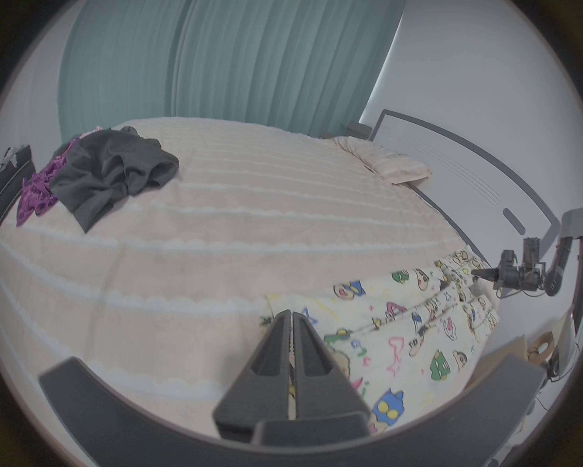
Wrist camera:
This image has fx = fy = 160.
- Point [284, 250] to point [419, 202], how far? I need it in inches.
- approximately 32.8 inches
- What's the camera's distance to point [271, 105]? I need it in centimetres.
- approximately 110.7 centimetres
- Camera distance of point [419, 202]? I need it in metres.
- approximately 0.666 metres
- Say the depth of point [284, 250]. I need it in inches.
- approximately 8.6 inches
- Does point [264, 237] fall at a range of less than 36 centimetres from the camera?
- yes
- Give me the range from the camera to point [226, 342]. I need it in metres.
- approximately 0.120 metres
